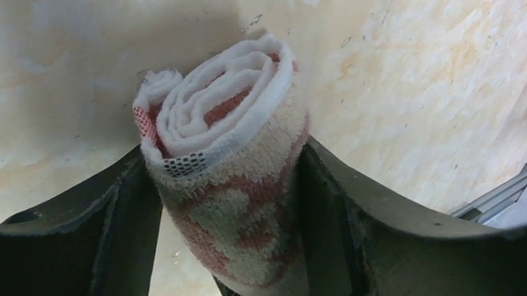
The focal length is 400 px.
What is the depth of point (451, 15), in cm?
23.9
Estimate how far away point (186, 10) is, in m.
0.132
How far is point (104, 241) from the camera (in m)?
0.078
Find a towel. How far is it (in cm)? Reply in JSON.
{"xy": [222, 115], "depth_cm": 11.7}
